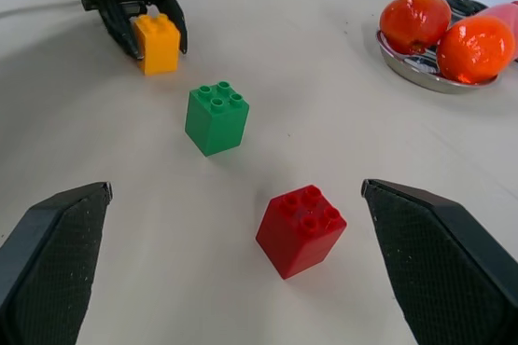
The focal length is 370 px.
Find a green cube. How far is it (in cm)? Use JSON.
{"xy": [217, 109], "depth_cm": 24.3}
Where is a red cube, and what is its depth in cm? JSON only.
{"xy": [300, 229], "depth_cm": 18.5}
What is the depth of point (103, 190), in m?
0.096
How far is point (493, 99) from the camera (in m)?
0.408
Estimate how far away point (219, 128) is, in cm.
25.3
